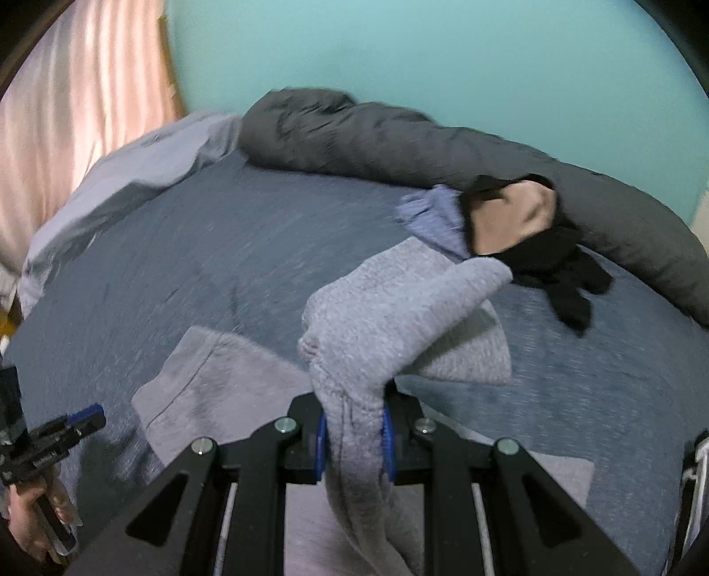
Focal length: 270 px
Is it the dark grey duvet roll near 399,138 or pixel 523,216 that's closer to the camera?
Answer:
pixel 523,216
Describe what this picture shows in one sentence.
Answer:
A black gripper holds up a grey piece of fabric over a bed with a dark blue-grey cover, with more clothes and a rolled dark grey duvet further back.
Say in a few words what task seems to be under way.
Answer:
Handling or folding grey clothing
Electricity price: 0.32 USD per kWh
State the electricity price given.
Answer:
The electricity price is 0.32 USD per kWh.
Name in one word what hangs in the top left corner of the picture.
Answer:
Curtain
